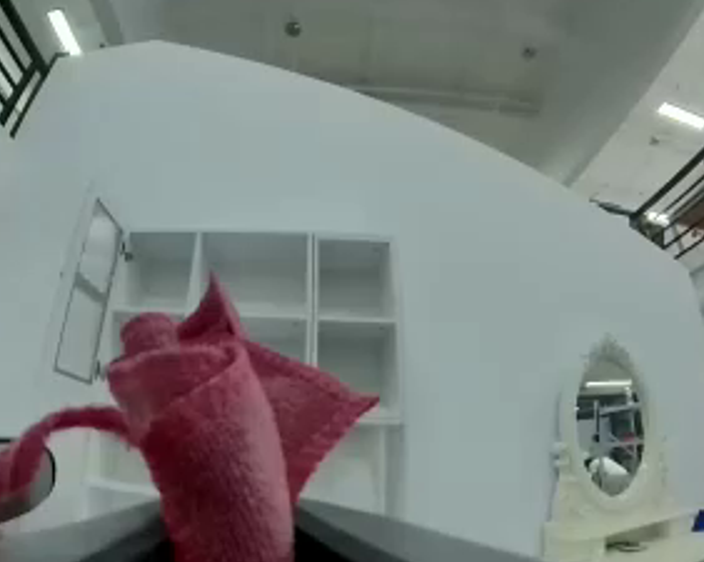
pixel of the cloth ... x=220, y=455
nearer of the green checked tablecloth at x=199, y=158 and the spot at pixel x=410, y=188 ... No green checked tablecloth in view
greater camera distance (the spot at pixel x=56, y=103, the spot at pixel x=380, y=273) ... The spot at pixel x=56, y=103
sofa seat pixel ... No sofa seat visible
